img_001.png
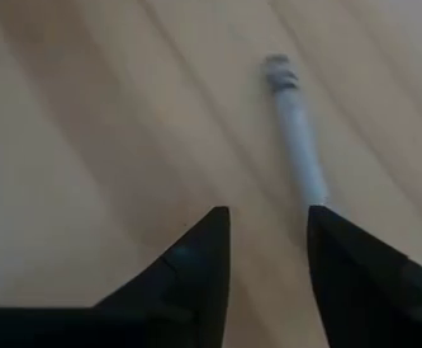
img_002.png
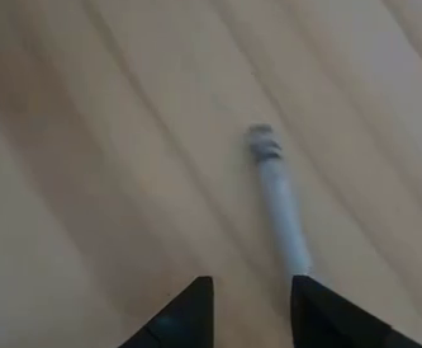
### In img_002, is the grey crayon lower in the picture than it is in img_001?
Yes.

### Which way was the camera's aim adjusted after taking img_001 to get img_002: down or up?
Up.

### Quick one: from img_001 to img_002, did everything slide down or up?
Down.

